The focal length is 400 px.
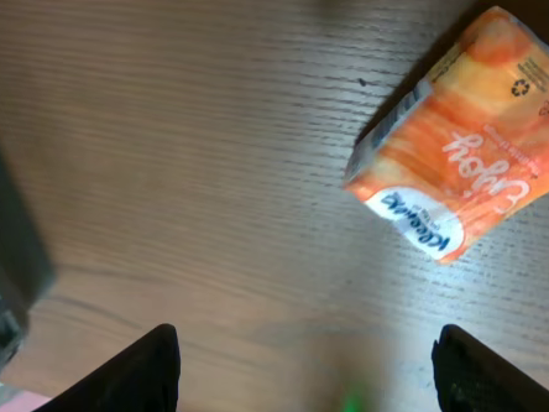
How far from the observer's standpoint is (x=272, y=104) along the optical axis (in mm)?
164

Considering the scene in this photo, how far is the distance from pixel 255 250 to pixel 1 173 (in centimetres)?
15.8

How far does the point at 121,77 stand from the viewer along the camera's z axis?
7.11 inches

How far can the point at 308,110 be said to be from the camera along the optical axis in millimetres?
160

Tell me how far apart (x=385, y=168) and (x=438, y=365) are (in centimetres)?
6.5

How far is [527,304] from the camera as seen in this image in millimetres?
182

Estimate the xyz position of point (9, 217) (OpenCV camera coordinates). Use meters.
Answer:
(-0.164, 0.007, 0.260)

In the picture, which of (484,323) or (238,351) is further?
(238,351)

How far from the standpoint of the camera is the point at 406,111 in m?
0.126

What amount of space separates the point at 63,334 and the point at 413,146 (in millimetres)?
352

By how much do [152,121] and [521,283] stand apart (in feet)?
0.609

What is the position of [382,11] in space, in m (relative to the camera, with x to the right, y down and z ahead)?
(0.036, -0.064, 0.130)

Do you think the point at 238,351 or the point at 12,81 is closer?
the point at 12,81

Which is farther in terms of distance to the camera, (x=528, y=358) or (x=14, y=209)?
(x=14, y=209)

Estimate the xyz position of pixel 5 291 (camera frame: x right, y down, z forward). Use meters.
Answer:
(-0.159, 0.051, 0.249)

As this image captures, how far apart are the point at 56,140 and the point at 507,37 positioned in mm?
212

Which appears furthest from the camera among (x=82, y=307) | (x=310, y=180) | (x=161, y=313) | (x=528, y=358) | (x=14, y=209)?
(x=82, y=307)

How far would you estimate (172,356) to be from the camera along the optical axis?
3.77 inches

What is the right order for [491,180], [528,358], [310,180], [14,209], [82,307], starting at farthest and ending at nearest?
1. [82,307]
2. [14,209]
3. [528,358]
4. [310,180]
5. [491,180]

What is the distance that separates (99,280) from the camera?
0.289 metres

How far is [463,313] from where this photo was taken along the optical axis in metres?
0.199

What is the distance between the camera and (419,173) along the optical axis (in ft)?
0.413

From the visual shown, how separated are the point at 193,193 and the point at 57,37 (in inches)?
3.54
